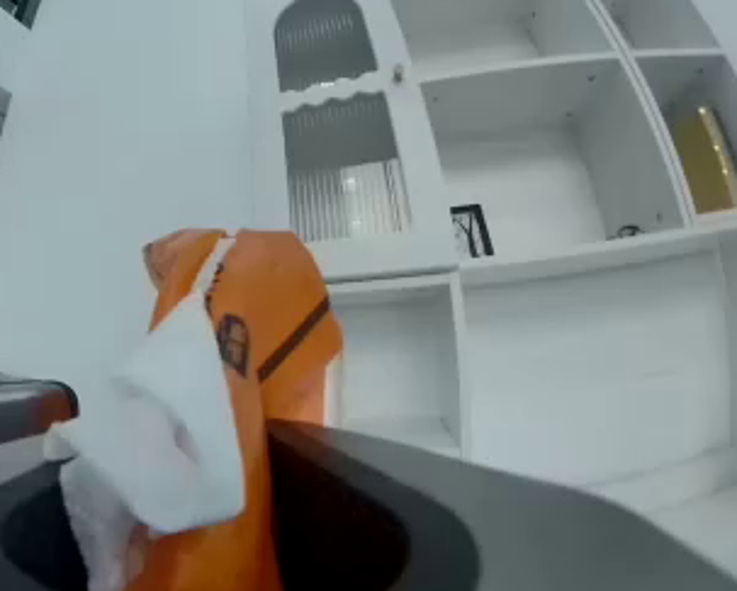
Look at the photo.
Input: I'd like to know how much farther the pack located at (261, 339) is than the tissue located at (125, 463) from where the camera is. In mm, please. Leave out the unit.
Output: 41
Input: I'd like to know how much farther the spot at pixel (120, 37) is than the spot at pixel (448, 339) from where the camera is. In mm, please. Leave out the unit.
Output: 336
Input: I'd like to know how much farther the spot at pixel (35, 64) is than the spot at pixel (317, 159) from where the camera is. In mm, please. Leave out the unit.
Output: 414
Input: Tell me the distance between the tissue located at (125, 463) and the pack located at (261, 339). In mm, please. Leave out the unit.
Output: 50
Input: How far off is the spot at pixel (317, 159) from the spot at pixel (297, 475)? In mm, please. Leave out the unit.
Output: 553
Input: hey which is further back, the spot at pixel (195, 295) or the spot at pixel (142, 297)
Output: spot at pixel (142, 297)
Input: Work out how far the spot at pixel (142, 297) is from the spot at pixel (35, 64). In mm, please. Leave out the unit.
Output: 1411
